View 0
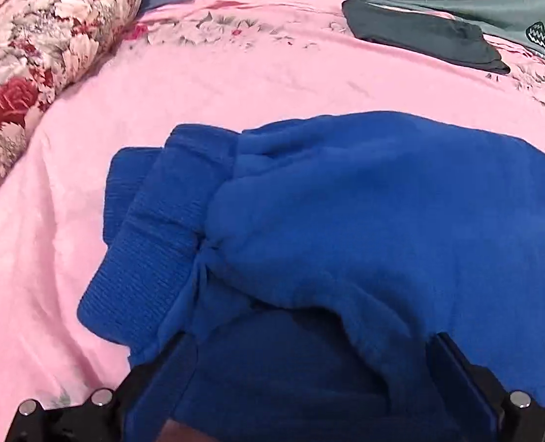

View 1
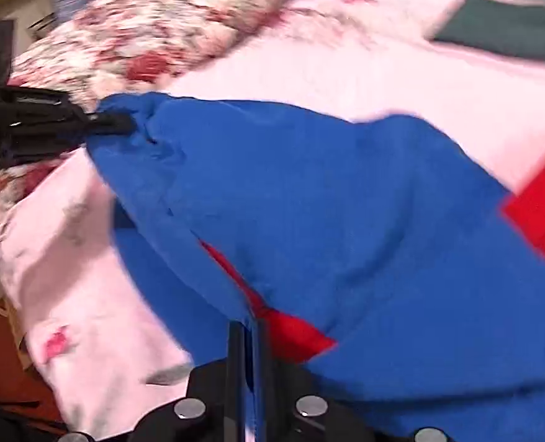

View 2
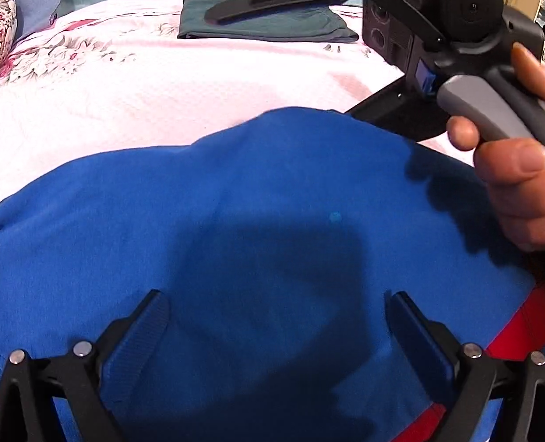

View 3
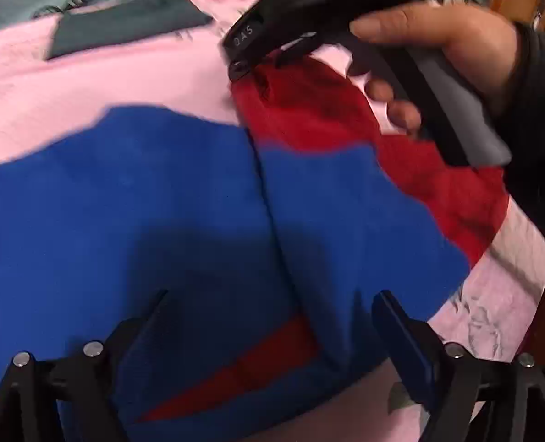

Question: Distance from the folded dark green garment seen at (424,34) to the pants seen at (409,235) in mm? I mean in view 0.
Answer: Approx. 417 millimeters

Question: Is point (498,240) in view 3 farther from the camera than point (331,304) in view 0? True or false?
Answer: True

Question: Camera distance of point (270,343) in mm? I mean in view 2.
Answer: Approx. 105 millimeters

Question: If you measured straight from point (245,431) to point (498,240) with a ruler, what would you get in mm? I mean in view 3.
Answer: Approx. 246 millimeters

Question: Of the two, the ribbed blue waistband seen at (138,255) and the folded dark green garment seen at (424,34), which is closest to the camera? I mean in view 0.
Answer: The ribbed blue waistband

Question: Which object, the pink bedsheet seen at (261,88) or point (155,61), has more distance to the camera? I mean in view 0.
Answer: Point (155,61)

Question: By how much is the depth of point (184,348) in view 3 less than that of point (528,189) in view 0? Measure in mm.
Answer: 33 millimeters

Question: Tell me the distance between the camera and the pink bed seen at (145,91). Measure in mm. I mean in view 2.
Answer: Approx. 214 millimeters

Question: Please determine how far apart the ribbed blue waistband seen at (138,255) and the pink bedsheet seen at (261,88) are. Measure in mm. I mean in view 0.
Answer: Approx. 206 millimeters

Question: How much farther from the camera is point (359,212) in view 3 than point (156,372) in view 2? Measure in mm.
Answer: 70 millimeters

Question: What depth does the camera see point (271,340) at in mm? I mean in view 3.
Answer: Approx. 121 millimeters

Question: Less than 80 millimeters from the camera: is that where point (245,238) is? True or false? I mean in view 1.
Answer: False

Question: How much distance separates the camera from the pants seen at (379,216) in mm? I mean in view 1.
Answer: Approx. 182 millimeters

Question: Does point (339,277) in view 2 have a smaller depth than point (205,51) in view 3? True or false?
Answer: True

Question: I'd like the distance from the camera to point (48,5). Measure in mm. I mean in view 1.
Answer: Approx. 1810 millimeters

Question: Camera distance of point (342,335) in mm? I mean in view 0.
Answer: Approx. 110 millimeters

